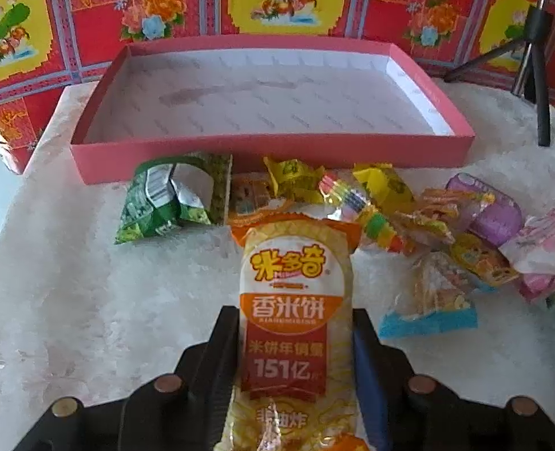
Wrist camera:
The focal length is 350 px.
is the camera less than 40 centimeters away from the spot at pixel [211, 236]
yep
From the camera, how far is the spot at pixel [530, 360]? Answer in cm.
14.3 centimeters from the camera.
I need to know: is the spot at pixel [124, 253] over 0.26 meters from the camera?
nope
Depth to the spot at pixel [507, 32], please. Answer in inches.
I'd say 12.4 inches.
